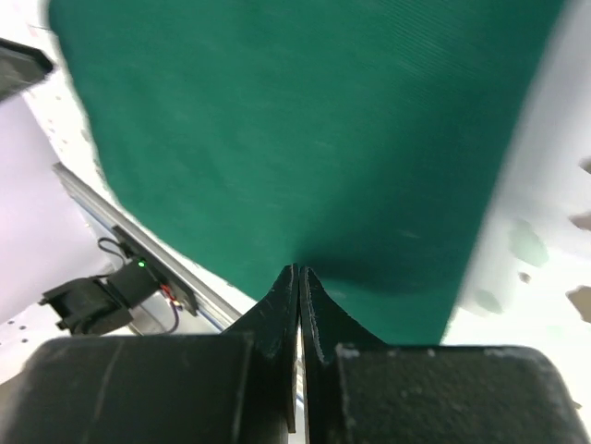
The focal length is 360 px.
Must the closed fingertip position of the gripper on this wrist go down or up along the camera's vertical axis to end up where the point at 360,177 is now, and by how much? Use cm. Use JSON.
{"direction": "up", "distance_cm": 3.6}

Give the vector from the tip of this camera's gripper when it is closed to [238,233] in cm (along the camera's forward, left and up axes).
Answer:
(4.5, 3.3, 1.5)

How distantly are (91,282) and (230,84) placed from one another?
0.477 metres

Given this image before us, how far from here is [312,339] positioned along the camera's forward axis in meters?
0.076

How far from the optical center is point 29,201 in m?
0.664

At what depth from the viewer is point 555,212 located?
0.124 meters

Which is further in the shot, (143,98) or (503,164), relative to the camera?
(143,98)

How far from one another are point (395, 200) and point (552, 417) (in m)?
0.105

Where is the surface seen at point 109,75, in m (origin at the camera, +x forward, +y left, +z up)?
(0.209, 0.112, 0.088)

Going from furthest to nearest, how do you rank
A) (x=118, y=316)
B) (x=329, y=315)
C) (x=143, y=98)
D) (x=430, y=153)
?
(x=118, y=316), (x=143, y=98), (x=430, y=153), (x=329, y=315)

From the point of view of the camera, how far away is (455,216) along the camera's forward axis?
0.134m

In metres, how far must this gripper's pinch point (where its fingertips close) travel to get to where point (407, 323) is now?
0.067

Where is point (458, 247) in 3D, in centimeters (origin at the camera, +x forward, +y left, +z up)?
(14.5, -6.3, -0.8)

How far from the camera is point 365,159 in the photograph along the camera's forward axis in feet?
0.409

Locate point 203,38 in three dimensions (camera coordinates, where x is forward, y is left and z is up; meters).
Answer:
(0.145, 0.040, 0.076)

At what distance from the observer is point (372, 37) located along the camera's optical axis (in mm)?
103

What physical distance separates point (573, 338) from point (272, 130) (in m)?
0.150

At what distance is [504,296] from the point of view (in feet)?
0.523

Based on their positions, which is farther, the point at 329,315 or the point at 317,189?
the point at 317,189

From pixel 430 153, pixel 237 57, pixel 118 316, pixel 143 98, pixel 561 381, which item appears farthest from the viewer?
pixel 118 316

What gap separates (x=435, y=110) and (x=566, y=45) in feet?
0.119

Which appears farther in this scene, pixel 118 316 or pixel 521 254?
pixel 118 316

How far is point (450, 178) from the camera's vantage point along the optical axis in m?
0.123

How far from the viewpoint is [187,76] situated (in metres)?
0.163

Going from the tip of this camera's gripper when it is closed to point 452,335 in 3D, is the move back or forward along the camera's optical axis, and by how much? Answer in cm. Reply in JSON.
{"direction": "forward", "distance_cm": 4.9}

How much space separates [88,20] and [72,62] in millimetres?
43

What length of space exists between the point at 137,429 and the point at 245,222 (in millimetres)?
159
